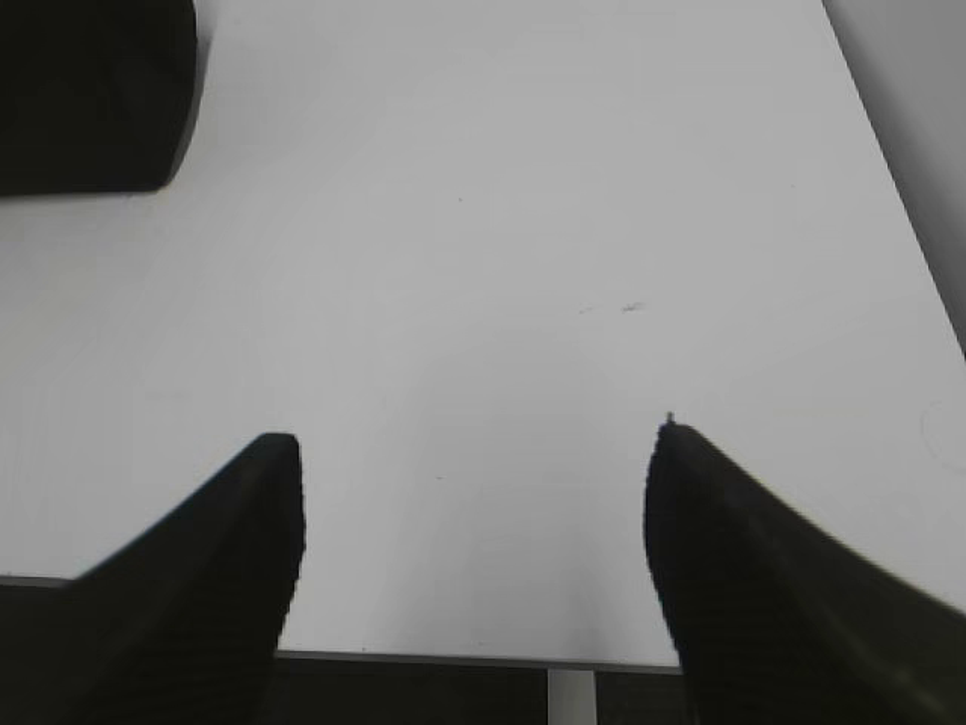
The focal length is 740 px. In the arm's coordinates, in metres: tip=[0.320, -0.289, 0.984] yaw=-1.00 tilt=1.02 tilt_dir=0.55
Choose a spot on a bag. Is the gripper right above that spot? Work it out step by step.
Bag: at (91, 91)
Spot straight below the gripper: (450, 693)
Error right in the image ~ -0.190 m
Error up in the image ~ 0.276 m
Image right, in the arm's axes = (cos(yaw), sin(yaw)) = (cos(-1.00), sin(-1.00)) = (0.540, -0.841)
Image up, in the arm's axes = (-sin(yaw), cos(yaw)) = (0.841, 0.540)
Move = error right * image right + error up * image up = -0.190 * (0.540, -0.841) + 0.276 * (0.841, 0.540) = (0.130, 0.309) m
New position = tip + move = (0.320, -0.289) + (0.130, 0.309) = (0.450, 0.020) m
Length of the move = sqrt(0.130**2 + 0.309**2) = 0.335 m
Lined up (within 0.02 m)? 0.335 >= 0.02, so no
